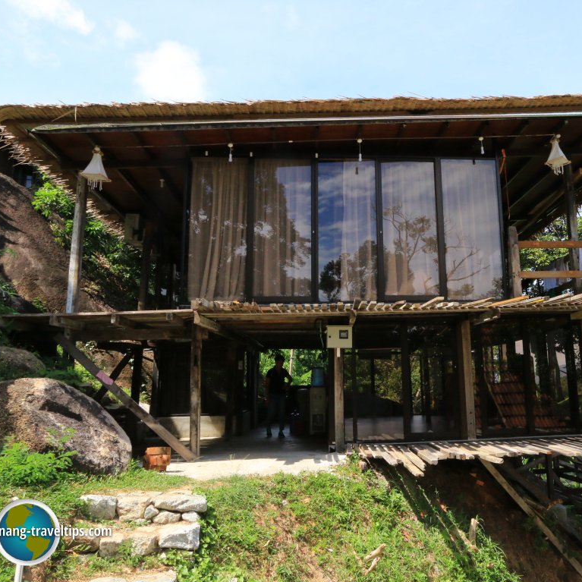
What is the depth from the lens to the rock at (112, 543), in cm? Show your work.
Edges: (98, 544), (122, 543)
Physical size across the line of sight ≈ 22.6 cm
Size in pixels = √((122 - 98)² + (544 - 543)²) = 24 px
Focal length ≈ 500 px
Depth = focal length · physical size / size in pixels = 500 · 22.6 / 24 = 470.8 cm
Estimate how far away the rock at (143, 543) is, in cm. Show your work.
Edges: (127, 540), (158, 540)
Physical size across the line of sight ≈ 30.9 cm
Size in pixels = 158 - 127 = 31 px
Depth = focal length · physical size / size in pixels = 500 · 30.9 / 31 = 498.4 cm
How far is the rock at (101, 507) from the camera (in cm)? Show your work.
Edges: (80, 499), (117, 499)
Physical size across the line of sight ≈ 37.8 cm
Size in pixels = 117 - 80 = 37 px
Depth = focal length · physical size / size in pixels = 500 · 37.8 / 37 = 510.8 cm
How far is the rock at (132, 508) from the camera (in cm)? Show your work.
Edges: (116, 504), (150, 504)
Physical size across the line of sight ≈ 36.0 cm
Size in pixels = 150 - 116 = 34 px
Depth = focal length · physical size / size in pixels = 500 · 36.0 / 34 = 529.4 cm
